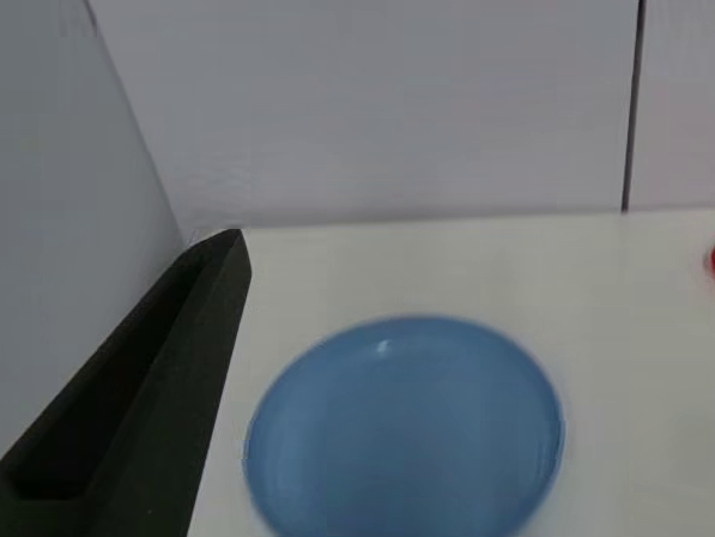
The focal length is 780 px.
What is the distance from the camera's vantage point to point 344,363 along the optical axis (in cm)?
55.1

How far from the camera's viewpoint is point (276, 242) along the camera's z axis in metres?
0.691

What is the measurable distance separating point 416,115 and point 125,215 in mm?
240

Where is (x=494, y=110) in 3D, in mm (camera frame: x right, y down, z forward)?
(109, -125, 605)

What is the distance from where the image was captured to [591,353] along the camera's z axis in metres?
0.534

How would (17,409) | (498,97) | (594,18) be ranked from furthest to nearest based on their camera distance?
(498,97) → (594,18) → (17,409)

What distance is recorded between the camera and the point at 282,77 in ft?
2.018

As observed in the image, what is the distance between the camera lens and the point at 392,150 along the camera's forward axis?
2.122ft

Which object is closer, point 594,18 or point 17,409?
point 17,409

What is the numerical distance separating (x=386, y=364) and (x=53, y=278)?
0.735 ft

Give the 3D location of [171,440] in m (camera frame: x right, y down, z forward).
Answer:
(-0.021, 0.020, 0.093)

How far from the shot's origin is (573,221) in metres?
0.648

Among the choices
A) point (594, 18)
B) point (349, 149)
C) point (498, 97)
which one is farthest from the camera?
point (349, 149)

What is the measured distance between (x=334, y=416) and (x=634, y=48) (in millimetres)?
344

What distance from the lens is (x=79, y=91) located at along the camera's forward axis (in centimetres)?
58.2

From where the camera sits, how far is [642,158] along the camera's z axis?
0.614 metres

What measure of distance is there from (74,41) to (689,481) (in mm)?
505

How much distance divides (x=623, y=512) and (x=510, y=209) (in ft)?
1.003

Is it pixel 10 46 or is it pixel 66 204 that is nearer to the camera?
pixel 10 46

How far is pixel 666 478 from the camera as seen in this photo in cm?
44.8

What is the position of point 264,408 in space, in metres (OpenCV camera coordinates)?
(-0.058, 0.091, 0.517)

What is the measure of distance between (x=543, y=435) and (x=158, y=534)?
0.420 metres

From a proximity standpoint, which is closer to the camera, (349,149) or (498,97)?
(498,97)
